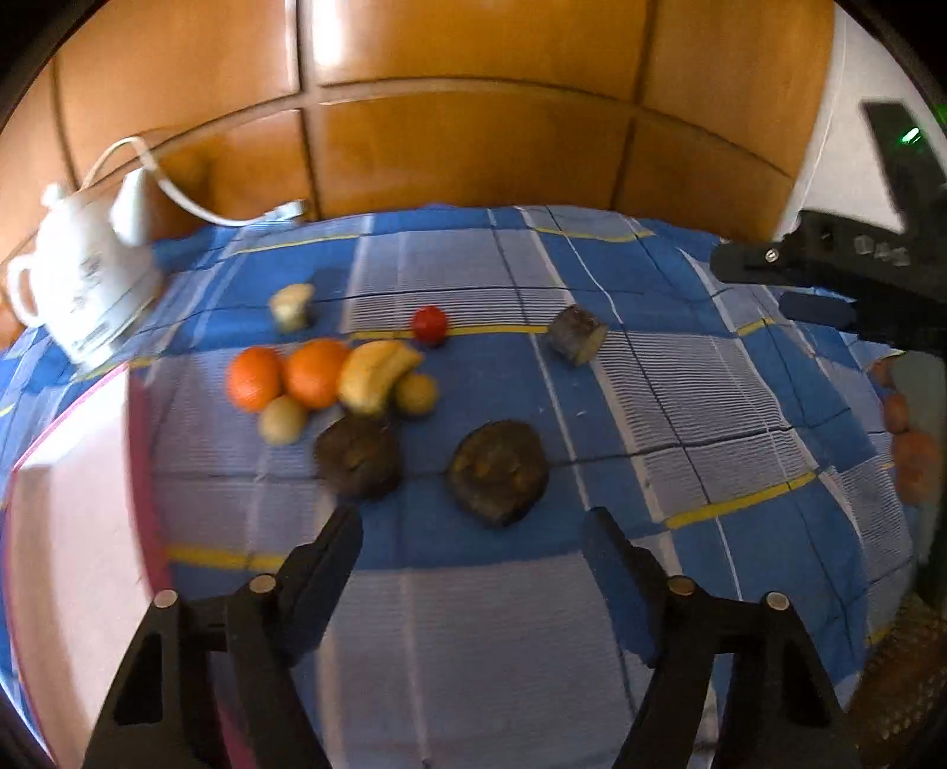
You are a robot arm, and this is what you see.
To swap the dark cut chunk and the small red tomato at (429, 324), which way should someone at the camera slide the small red tomato at (429, 324), left or right? Answer: right
If the short yellow banana rolls and bumps the dark cut chunk, does the dark cut chunk get pushed left or right as the camera sees it? Answer: right
